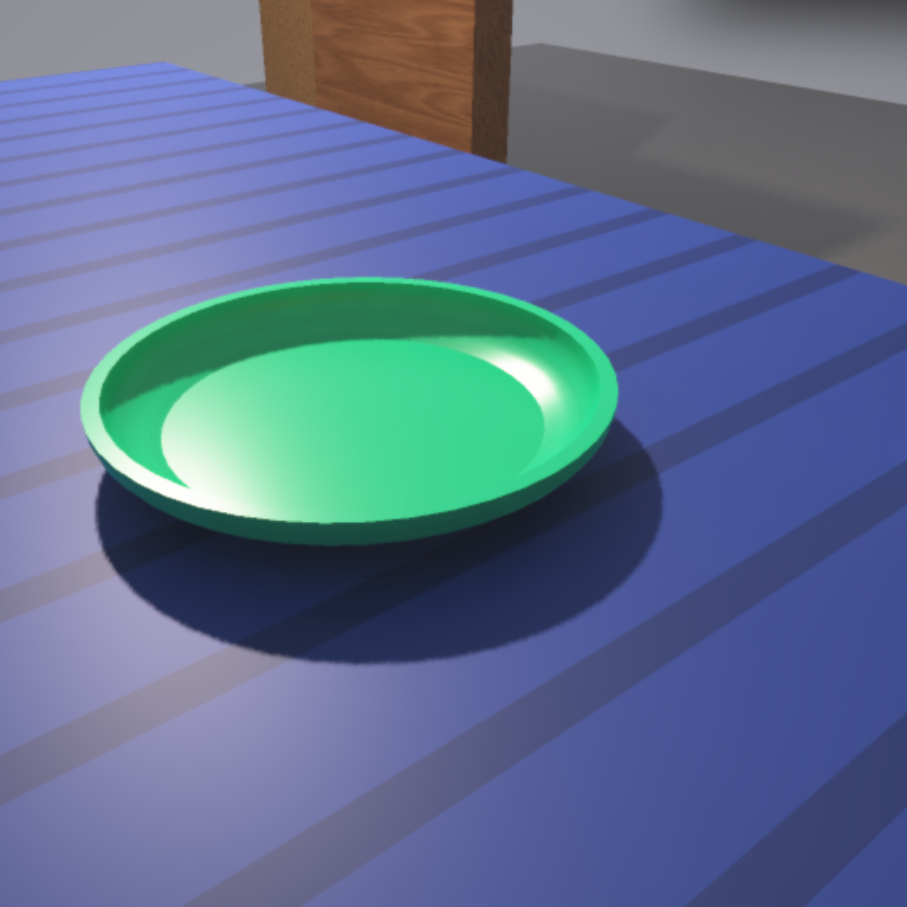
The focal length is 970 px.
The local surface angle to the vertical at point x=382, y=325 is 63 deg.
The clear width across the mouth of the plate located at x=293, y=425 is 126 millimetres.
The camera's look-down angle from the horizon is 31 deg.
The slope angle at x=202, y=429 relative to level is 0 deg.
